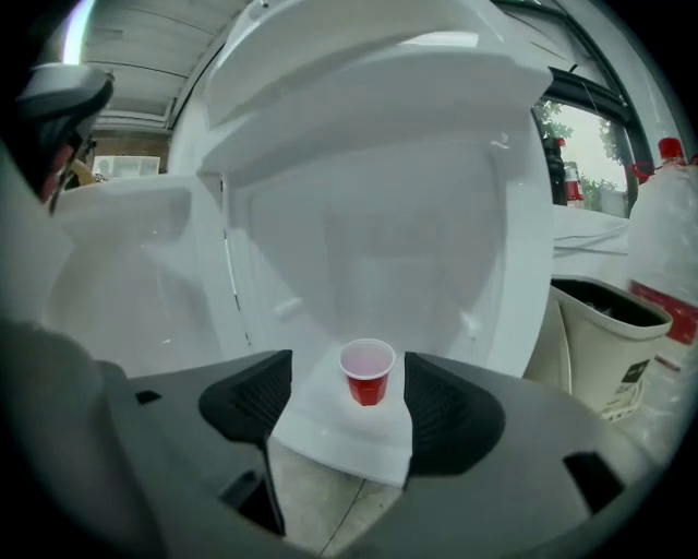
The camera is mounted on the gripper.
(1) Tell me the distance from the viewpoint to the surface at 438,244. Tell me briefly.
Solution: 321 millimeters or so.
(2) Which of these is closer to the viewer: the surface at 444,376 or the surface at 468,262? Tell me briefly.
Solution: It's the surface at 444,376.
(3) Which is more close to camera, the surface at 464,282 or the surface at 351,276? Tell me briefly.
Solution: Should be the surface at 464,282.
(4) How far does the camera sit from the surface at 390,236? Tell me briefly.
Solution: Close to 356 millimeters.
